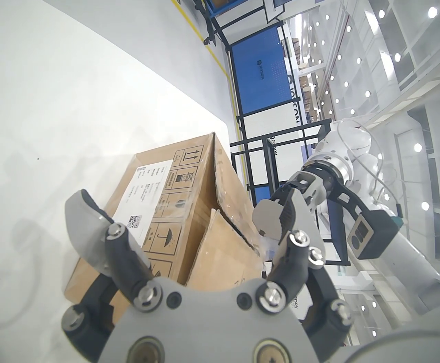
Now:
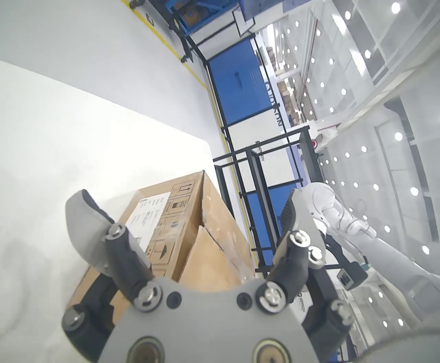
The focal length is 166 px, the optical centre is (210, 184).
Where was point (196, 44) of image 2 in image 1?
[220, 27]
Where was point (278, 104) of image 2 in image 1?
[299, 98]
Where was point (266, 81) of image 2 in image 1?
[288, 74]
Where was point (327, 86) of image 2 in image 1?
[351, 86]
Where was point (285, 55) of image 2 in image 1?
[311, 49]
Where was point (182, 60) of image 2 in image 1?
[205, 42]
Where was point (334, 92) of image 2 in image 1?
[357, 93]
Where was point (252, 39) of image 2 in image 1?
[279, 27]
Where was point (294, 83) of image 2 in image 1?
[317, 79]
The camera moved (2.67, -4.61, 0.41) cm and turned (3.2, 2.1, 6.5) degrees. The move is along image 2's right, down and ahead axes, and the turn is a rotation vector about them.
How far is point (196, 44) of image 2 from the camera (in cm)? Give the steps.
In image 1: (220, 27)
Lens distortion: too large to triangulate
Depth by eye ~ 278.0 cm
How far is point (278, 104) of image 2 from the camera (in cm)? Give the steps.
In image 1: (299, 98)
Lens distortion: small
Without the rotation = (299, 98) rotated by (-3.2, -2.1, -6.5) degrees = (280, 102)
Shift in x = 280 - 278 = 2 px, too small to triangulate
Depth by eye ~ 281.5 cm
